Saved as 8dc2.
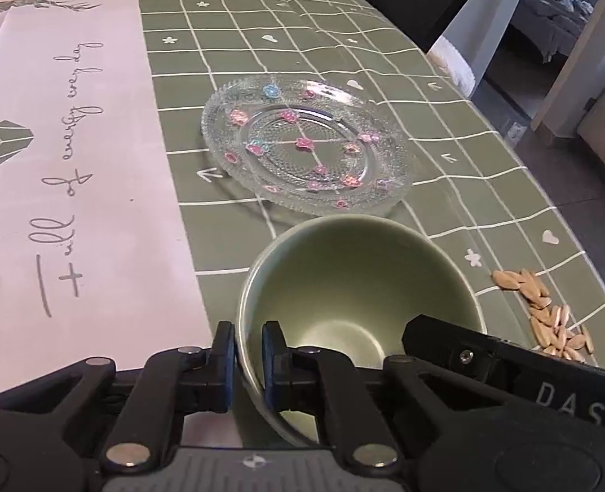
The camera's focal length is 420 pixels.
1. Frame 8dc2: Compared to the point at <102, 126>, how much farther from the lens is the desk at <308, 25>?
175 mm.
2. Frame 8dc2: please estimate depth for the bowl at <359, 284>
188 mm.
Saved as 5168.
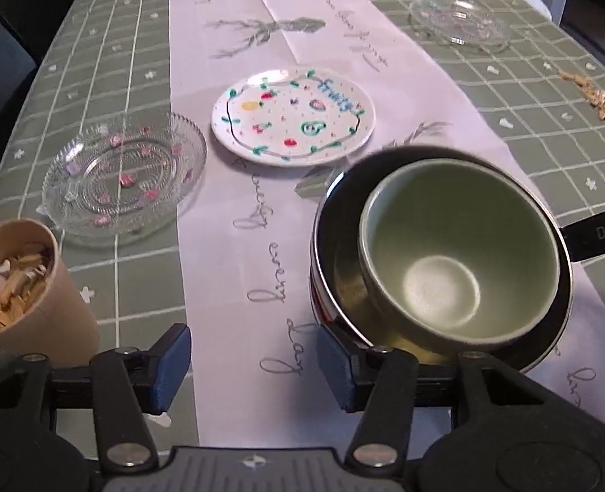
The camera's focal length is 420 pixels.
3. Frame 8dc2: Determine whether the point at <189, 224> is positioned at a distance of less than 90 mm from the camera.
No.
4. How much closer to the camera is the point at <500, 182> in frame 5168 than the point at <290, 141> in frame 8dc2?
89 mm.
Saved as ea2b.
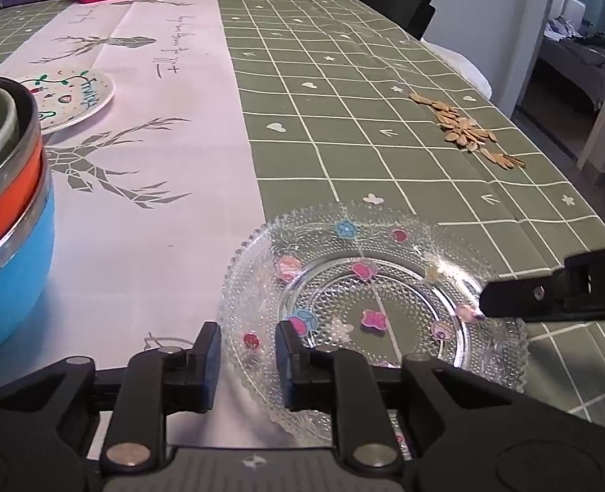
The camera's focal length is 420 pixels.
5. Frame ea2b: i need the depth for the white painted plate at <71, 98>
314 mm.
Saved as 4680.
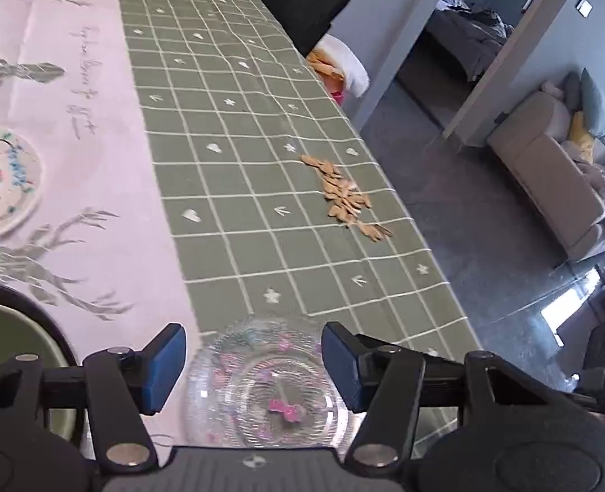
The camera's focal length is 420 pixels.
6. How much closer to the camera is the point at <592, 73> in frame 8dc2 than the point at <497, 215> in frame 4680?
551 mm.
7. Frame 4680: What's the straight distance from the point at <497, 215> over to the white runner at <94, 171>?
2300 mm.
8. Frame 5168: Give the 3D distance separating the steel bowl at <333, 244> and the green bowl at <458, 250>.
71 mm.
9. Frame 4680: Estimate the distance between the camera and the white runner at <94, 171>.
355 mm.
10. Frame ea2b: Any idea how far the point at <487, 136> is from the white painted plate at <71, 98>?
392 mm.
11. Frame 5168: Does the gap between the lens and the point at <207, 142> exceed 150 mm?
Yes.
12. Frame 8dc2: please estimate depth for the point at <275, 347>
121 mm.
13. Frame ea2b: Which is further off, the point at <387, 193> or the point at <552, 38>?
The point at <552, 38>.
